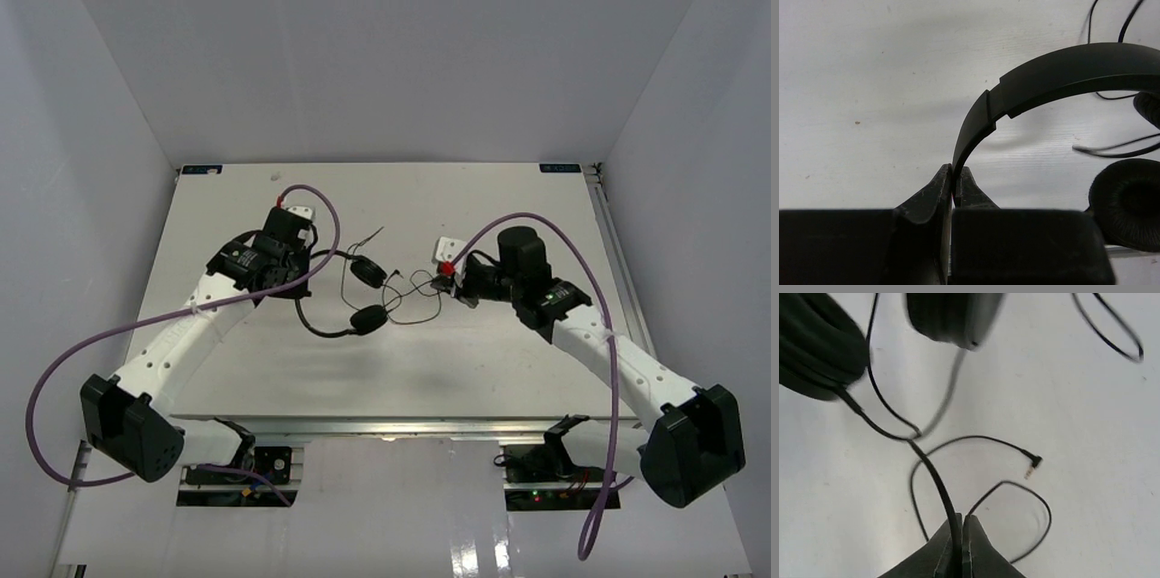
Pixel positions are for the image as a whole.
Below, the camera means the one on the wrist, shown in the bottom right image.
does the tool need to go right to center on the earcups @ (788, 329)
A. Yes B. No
B.
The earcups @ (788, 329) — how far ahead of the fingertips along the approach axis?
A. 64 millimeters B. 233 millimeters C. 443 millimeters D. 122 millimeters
A.
